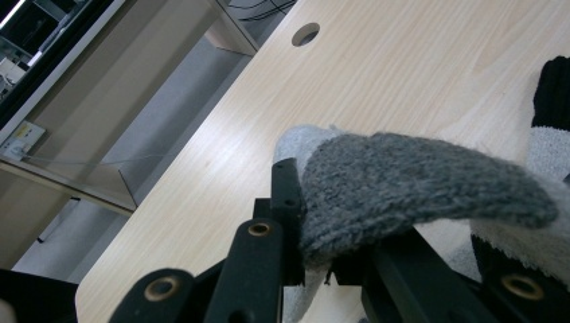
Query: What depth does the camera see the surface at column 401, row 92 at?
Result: 31.0 cm
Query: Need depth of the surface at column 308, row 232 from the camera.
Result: 8.0 cm
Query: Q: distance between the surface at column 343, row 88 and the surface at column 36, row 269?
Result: 251.2 cm
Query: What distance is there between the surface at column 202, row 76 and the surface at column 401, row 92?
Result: 199.3 cm
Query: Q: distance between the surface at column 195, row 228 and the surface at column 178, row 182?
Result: 10.3 cm
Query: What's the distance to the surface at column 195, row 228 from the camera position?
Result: 38.0 cm
